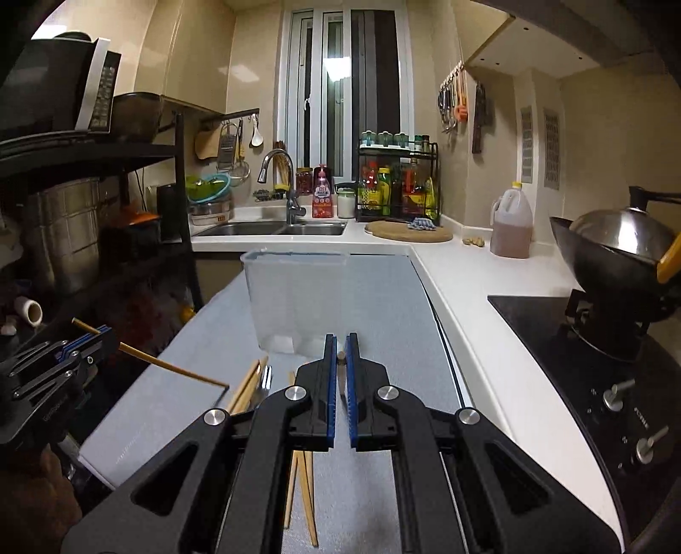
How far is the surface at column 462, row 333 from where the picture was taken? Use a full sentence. From where the picture was taken, the surface at column 462, row 333 is about 344 mm away.
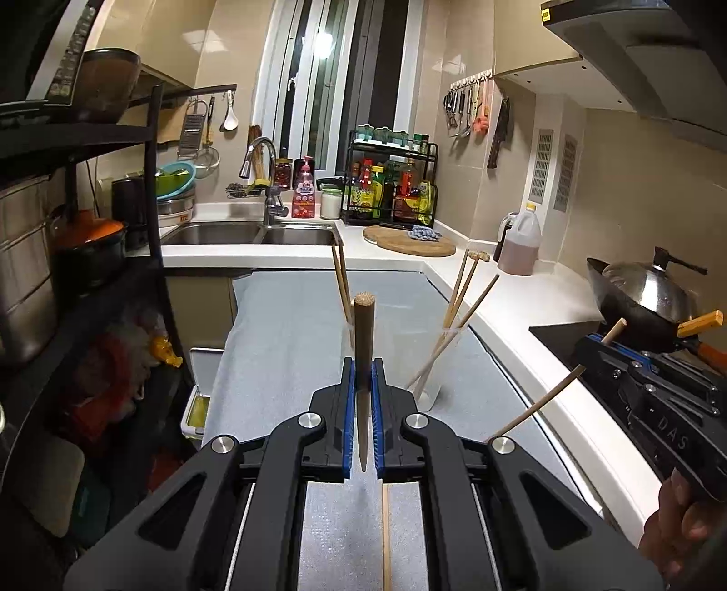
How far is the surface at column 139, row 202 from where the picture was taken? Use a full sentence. From where the picture was taken, the surface at column 139, row 202 is about 614 mm away.
